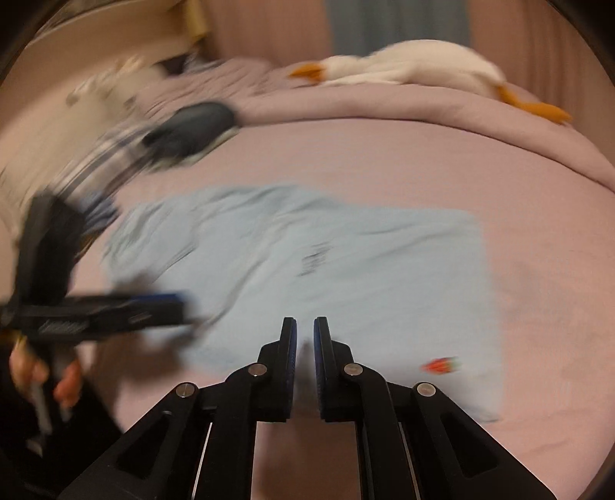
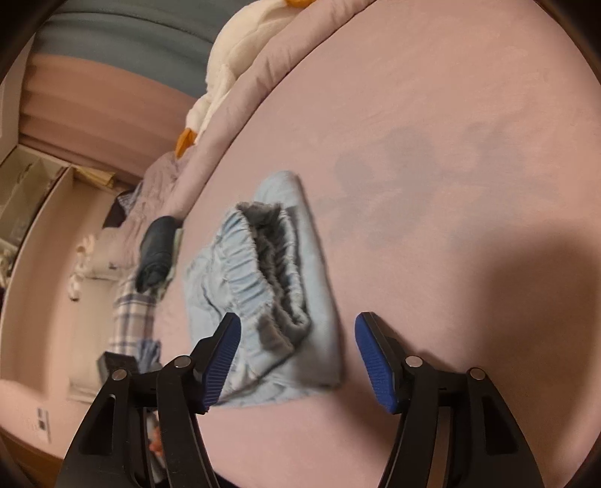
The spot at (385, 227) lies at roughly 4in from the camera.
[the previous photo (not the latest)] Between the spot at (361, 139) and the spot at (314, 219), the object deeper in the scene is the spot at (361, 139).
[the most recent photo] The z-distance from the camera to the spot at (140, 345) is 20in.
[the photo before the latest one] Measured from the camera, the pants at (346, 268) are 8in away.
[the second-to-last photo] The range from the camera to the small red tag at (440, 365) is 5in.
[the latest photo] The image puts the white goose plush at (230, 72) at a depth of 18in.
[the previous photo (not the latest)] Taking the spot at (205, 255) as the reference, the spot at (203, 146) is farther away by 8in.
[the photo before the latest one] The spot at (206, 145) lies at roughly 18in from the camera.
